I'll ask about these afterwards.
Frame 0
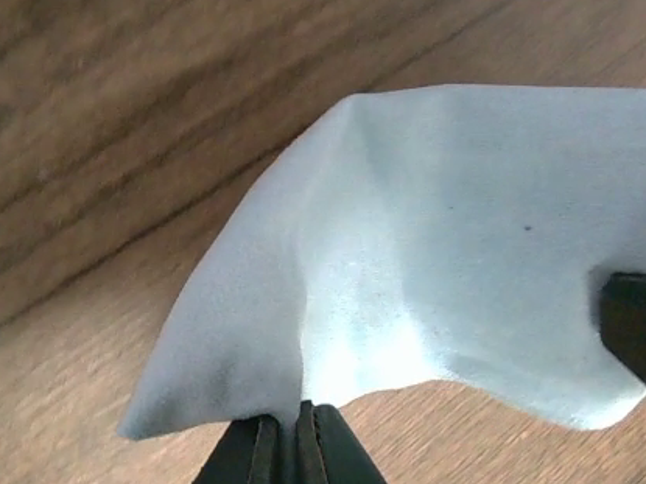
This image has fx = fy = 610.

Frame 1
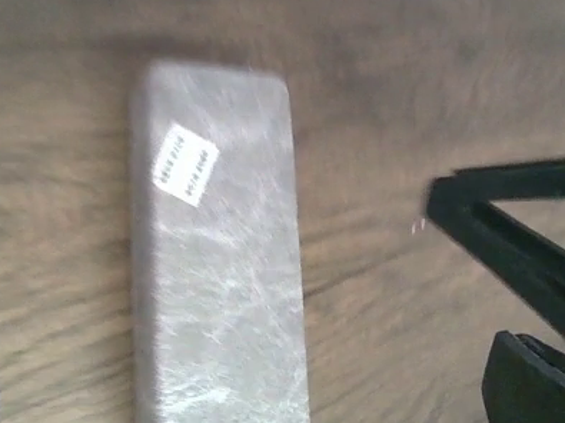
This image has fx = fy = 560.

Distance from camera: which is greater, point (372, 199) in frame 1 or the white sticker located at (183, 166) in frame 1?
Point (372, 199) in frame 1.

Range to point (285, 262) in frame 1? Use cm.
23.8cm.

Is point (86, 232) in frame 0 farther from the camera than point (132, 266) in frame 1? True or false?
False.

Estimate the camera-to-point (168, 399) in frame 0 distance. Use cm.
8.4cm.

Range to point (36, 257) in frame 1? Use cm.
21.8cm.

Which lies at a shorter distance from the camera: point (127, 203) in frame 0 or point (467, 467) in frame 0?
Point (127, 203) in frame 0.

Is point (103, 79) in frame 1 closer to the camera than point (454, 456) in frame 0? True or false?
False.

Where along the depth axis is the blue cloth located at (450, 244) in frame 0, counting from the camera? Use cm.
11.9cm.

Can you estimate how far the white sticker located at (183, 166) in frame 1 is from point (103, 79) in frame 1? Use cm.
6.1cm.

